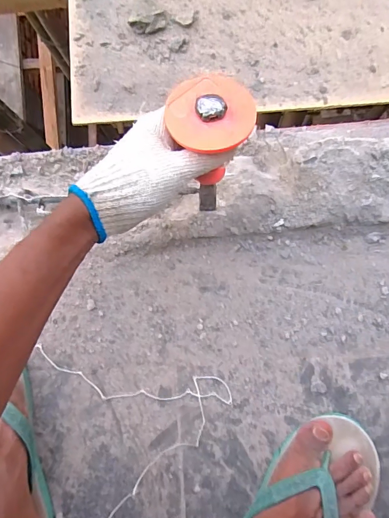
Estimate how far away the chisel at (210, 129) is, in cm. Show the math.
Endpoints: (210, 73), (210, 211)
Actual size ~ 14.5 cm
Size in pixels = 211 - 73 = 138 px
Focal length ~ 390 px
Distance from the camera = focal length * actual size / size in pixels = 390 * 14.5 / 138 = 41.0 cm
